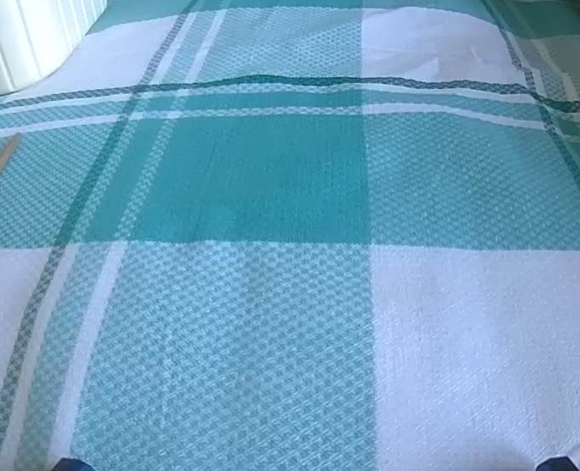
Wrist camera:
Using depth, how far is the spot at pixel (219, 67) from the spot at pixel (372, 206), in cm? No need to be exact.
approx. 11 centimetres
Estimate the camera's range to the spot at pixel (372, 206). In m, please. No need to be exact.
approx. 0.16 metres
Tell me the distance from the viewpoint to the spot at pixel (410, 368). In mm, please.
approx. 123 millimetres
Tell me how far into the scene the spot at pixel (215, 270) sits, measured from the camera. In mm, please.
approx. 148 millimetres
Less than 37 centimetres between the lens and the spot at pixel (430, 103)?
yes
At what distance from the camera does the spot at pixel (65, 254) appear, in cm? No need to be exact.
approx. 16 centimetres
